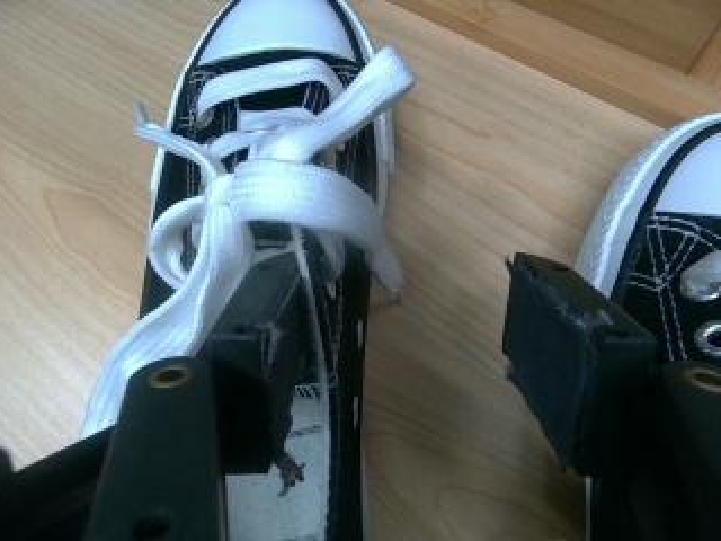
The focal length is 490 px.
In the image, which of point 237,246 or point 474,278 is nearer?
point 237,246

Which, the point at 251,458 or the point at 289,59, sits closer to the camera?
the point at 251,458

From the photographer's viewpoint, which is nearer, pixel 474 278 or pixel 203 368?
pixel 203 368

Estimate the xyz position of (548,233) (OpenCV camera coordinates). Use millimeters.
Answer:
(74, -15, 194)

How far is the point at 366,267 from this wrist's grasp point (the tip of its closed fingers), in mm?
27

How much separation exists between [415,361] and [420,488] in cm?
4.2

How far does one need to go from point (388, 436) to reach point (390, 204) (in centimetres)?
9.1

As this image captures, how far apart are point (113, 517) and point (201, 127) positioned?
14.6 centimetres

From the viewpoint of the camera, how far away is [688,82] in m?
0.210

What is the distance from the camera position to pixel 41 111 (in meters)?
0.234

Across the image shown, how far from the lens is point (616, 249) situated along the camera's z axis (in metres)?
0.152

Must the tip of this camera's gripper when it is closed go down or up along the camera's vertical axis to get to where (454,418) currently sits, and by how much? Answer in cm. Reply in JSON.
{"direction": "down", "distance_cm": 4.3}

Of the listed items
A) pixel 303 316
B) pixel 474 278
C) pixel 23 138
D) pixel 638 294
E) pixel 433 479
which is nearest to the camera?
pixel 303 316

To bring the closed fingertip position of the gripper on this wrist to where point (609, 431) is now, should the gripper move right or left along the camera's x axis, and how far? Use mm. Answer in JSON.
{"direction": "right", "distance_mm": 30}

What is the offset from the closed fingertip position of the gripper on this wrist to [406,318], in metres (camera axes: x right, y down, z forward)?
(0.009, 0.010, 0.072)

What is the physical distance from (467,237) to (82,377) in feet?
0.520

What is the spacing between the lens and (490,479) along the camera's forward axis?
0.162m

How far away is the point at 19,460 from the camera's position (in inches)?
6.83

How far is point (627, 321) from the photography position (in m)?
0.077

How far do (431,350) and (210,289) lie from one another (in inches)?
4.09

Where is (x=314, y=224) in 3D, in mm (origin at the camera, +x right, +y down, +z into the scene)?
(-10, -10, 104)

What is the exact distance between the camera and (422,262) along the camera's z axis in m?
0.192

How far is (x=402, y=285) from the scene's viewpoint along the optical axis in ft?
0.615

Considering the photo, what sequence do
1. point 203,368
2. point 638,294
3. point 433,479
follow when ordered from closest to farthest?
point 203,368 → point 638,294 → point 433,479

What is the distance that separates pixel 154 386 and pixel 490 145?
0.181 metres

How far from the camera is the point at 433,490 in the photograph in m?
0.162

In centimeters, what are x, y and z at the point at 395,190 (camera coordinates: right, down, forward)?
(1.5, -3.4, 20.5)
